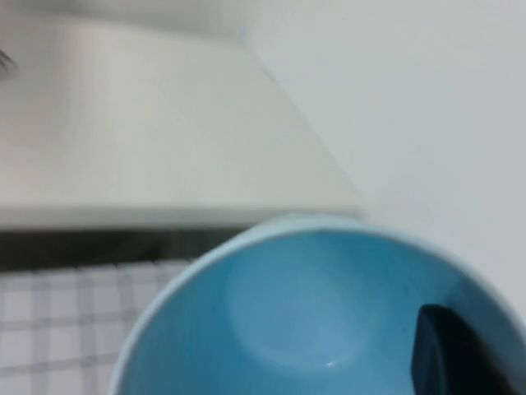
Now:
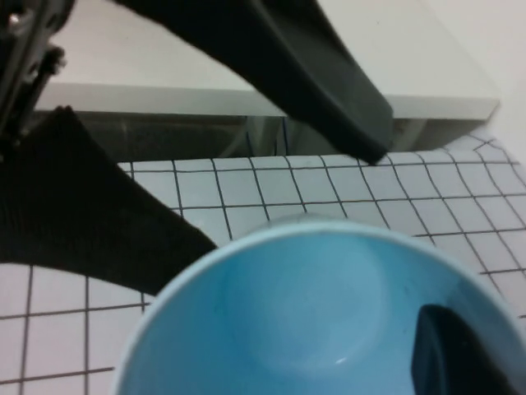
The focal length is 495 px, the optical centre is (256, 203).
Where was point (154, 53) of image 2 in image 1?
[34, 174]
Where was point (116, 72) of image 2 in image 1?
out of view
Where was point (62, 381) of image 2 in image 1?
out of view
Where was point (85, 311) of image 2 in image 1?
out of view
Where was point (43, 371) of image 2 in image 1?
out of view
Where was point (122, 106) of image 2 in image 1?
out of view
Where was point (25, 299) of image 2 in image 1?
out of view
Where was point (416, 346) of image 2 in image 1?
on the gripper
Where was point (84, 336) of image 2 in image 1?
out of view
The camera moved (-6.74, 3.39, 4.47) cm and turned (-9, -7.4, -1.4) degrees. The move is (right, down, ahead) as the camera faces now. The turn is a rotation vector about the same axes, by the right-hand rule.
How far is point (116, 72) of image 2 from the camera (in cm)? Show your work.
In image 1: out of view, so can't triangulate
Estimated depth ≈ 52.6 cm
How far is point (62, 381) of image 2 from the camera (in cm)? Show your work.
In image 1: out of view, so can't triangulate
Estimated depth ≈ 34.0 cm
